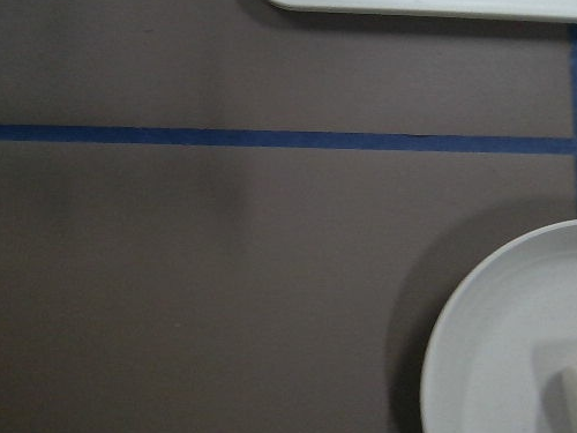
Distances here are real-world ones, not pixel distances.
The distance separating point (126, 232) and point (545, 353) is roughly 254 millimeters.
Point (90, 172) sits 321 millimeters from the camera.
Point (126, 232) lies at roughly 320 millimeters from the camera.
